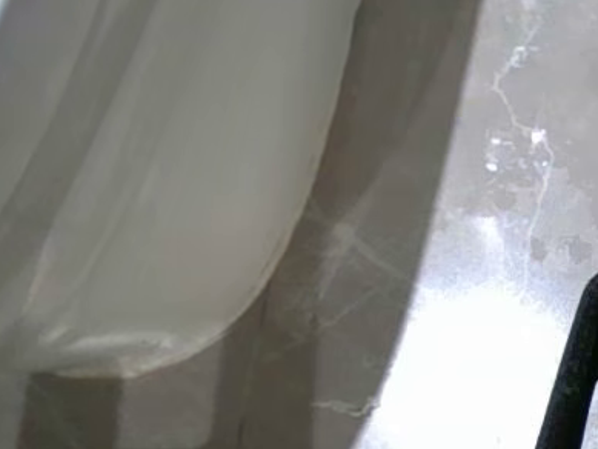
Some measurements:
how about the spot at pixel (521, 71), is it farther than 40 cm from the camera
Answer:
yes
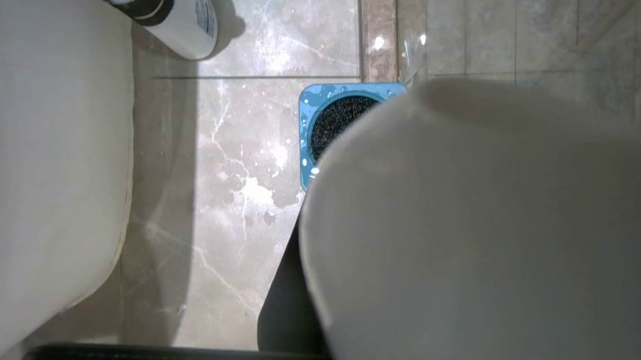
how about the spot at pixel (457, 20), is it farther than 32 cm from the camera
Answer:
yes
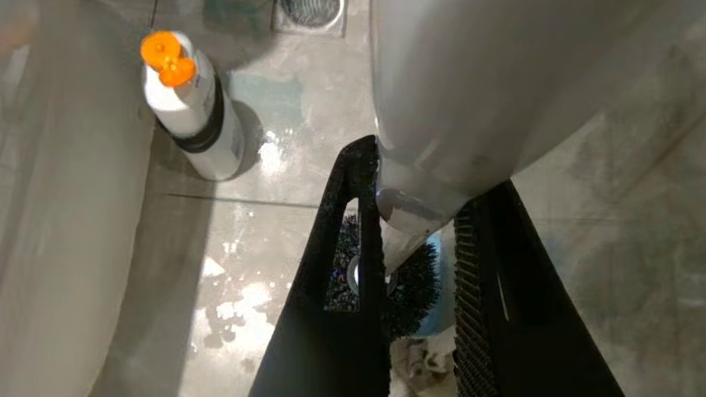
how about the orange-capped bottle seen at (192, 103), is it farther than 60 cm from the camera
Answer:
no
